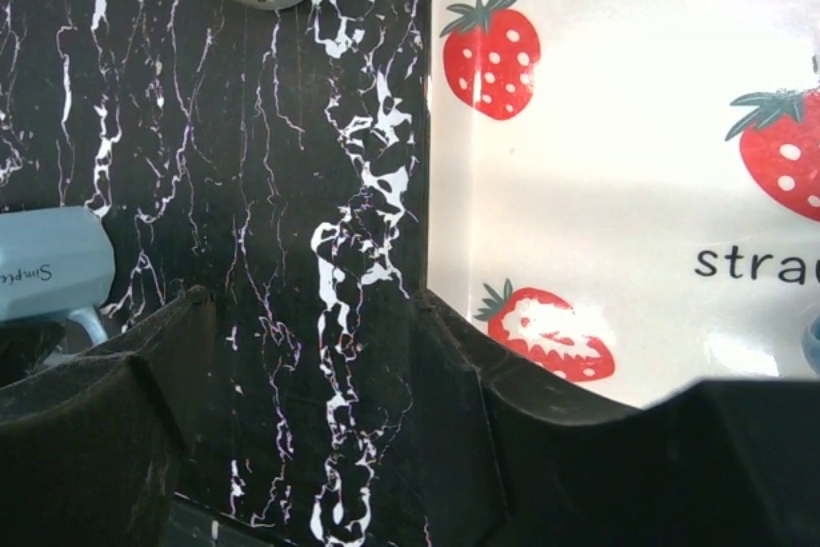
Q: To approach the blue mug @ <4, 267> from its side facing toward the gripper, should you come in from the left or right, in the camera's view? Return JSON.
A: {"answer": "right"}
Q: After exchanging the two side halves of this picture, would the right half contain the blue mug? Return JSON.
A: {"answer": "yes"}
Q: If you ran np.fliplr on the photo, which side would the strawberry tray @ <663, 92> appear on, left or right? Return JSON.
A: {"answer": "left"}
